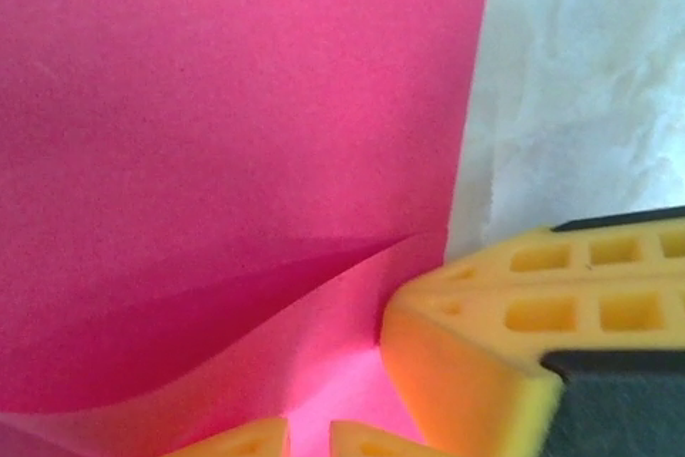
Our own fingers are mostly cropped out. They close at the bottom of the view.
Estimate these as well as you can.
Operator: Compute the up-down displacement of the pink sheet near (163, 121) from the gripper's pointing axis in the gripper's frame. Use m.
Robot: up 0.054 m
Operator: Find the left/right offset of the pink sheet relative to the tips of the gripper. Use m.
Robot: left 0.019 m
